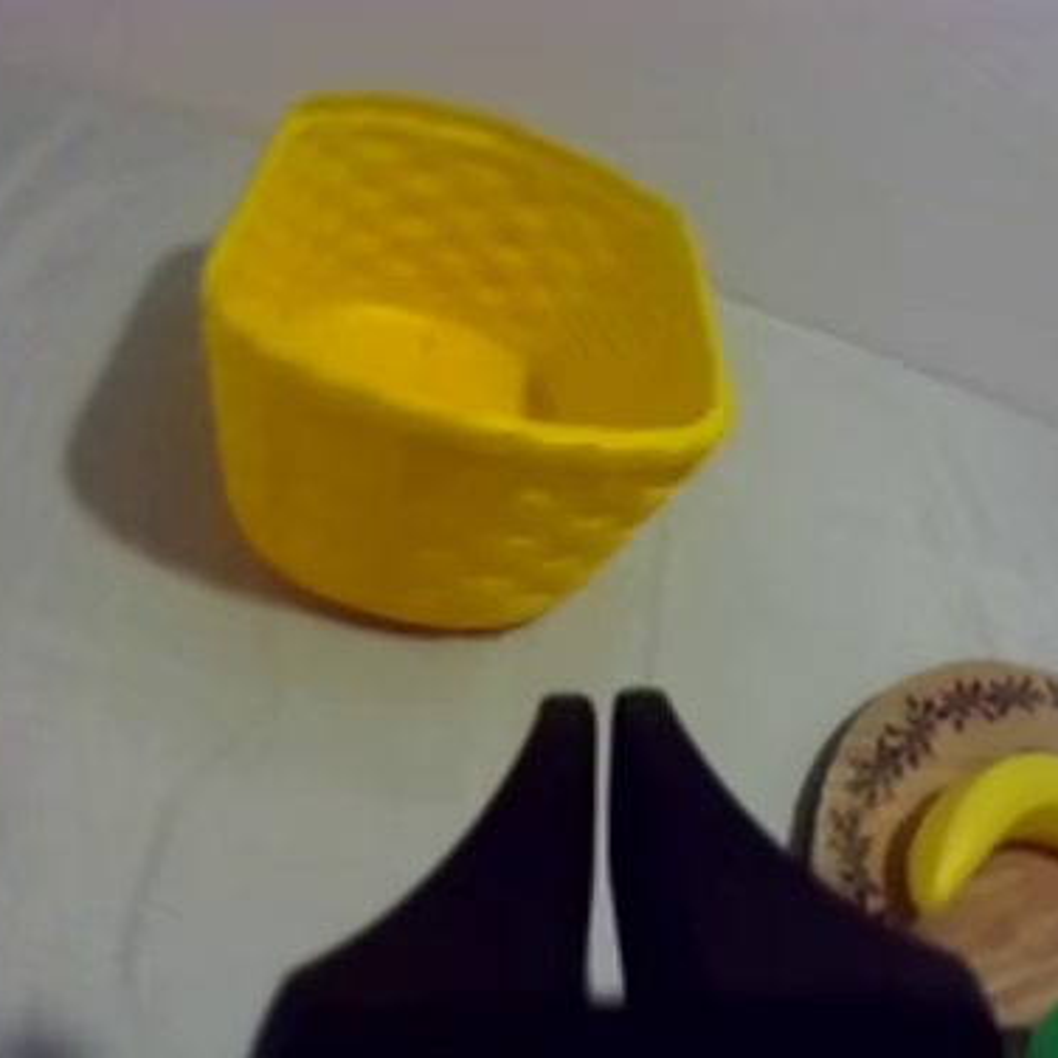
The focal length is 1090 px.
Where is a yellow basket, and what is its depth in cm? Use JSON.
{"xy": [465, 372], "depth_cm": 54.5}
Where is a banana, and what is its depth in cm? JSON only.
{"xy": [1036, 797], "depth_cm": 42.3}
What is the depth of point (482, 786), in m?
0.378
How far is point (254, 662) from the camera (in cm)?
38.3
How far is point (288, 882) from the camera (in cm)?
32.3
